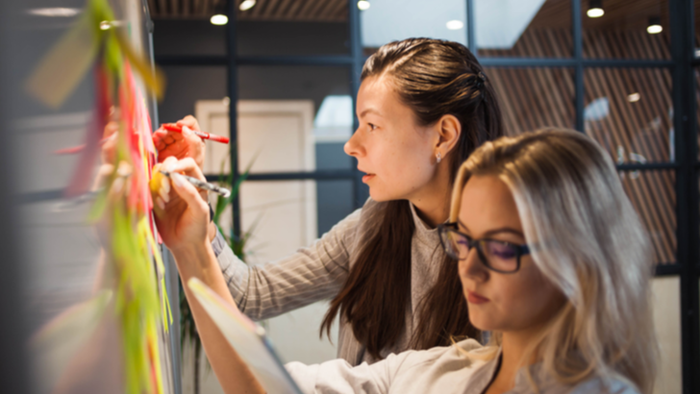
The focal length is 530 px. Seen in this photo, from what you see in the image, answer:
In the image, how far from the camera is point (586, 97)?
315 centimetres

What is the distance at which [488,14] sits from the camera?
10.1 feet

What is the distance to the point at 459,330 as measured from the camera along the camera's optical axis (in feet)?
3.50

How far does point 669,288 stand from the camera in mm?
3065

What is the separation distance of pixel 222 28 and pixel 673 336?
3.06 m

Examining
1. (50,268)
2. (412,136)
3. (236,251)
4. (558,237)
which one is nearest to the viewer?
(50,268)

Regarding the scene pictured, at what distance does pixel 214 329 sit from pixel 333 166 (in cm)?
206

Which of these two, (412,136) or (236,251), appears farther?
(236,251)

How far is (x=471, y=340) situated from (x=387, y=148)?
42 centimetres

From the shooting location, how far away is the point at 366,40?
2941 mm

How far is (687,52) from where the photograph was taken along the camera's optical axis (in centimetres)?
311

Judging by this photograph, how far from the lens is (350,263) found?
130 cm

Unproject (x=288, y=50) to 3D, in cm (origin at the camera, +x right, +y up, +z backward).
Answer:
(-34, 81, -293)

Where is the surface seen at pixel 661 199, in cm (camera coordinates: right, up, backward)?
(185, -1, -315)

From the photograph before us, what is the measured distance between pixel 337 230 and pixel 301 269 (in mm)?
136

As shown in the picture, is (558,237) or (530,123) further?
(530,123)

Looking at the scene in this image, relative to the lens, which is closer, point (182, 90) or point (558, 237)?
point (558, 237)

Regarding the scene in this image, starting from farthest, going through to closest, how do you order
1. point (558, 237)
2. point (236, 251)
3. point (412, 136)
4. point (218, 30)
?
point (218, 30), point (236, 251), point (412, 136), point (558, 237)

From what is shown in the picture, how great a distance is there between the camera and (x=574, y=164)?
0.64m

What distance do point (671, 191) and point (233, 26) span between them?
8.83 ft

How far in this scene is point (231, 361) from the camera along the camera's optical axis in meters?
0.91

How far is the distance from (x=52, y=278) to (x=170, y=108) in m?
2.70

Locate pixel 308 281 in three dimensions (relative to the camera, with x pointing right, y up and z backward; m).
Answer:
(-0.10, -0.20, -1.29)
